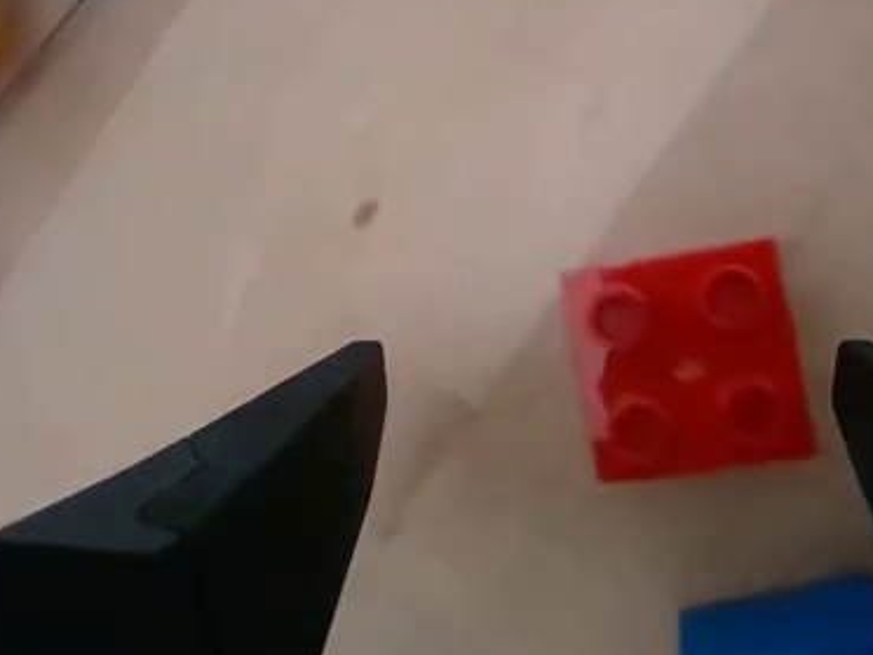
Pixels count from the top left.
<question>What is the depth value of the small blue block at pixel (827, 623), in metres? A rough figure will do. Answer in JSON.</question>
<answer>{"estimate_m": 0.11}</answer>
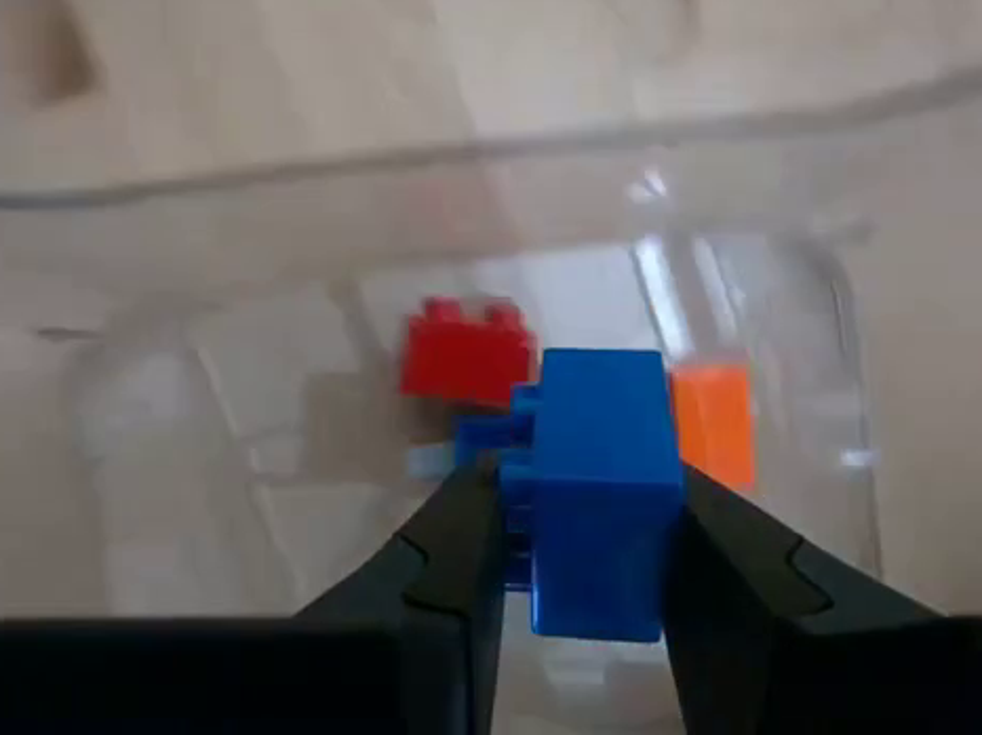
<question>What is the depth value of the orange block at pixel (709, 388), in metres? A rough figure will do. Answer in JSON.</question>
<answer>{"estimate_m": 0.17}</answer>
